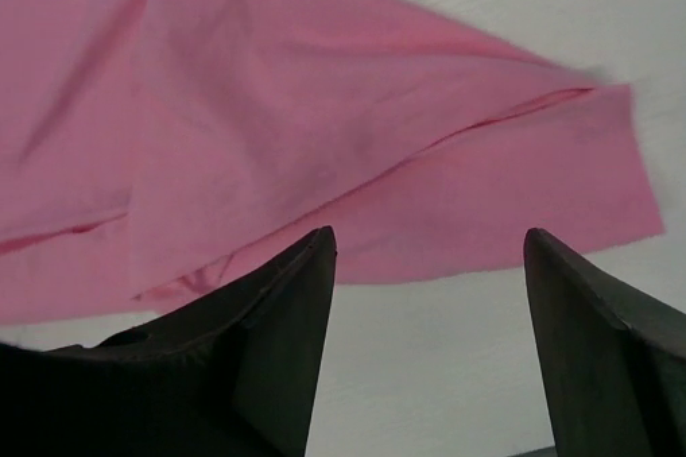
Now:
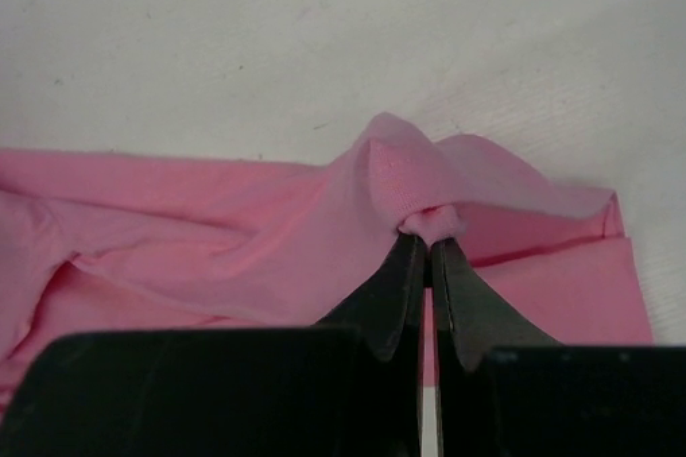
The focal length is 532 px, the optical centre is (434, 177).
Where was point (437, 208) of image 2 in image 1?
moved
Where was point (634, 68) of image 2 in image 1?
out of view
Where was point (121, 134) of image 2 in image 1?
out of view
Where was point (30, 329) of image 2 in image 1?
out of view
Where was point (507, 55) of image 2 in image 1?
out of view
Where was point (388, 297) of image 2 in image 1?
on the gripper
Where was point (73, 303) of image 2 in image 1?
out of view
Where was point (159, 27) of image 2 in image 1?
out of view
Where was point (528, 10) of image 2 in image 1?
out of view
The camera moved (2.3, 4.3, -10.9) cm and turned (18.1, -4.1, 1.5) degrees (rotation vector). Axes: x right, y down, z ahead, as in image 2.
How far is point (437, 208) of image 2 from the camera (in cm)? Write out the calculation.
Match in image 1: it moved, so can't triangulate
Depth by eye ≈ 15.2 cm
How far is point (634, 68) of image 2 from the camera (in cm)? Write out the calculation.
Match in image 1: out of view, so can't triangulate
Depth by eye ≈ 35.6 cm
